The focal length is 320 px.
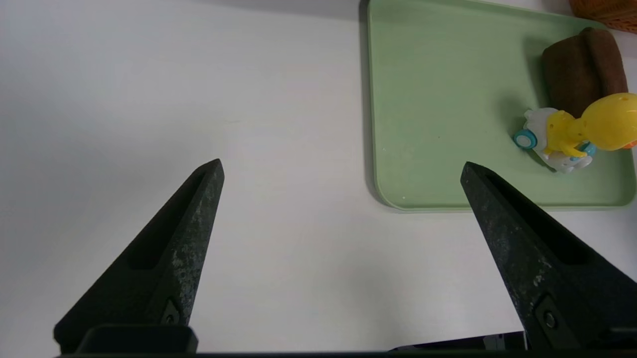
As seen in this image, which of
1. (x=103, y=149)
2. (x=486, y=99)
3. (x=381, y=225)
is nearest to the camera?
(x=103, y=149)

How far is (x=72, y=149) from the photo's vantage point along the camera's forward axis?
29.1 cm

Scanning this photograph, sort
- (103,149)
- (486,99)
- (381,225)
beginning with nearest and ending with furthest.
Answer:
(103,149) → (381,225) → (486,99)

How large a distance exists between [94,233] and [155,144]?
0.096 m

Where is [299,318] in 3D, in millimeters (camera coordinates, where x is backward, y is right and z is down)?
(-315, -18, 136)

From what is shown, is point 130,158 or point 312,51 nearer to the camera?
point 130,158

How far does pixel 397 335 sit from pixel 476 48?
36.3 cm

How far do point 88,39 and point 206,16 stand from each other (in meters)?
0.115

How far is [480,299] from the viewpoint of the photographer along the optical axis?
1.192ft

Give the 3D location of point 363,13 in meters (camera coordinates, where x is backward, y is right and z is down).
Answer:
(-0.385, 0.054, -0.202)

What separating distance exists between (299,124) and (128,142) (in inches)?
6.59

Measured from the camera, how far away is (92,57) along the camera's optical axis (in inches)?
12.08

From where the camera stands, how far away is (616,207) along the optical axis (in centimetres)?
42.8

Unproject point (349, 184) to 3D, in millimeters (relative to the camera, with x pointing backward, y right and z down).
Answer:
(-348, 34, 3)

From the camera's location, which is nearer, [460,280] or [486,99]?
[460,280]

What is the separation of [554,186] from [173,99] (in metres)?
0.465

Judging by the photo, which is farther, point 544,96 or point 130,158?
point 544,96

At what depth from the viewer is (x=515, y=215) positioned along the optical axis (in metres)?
0.090

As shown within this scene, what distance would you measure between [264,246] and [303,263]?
1.69 inches

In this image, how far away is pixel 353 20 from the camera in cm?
38.0

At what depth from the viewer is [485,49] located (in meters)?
0.415

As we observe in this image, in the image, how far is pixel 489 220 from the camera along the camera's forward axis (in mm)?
102

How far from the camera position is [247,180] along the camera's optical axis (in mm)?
323
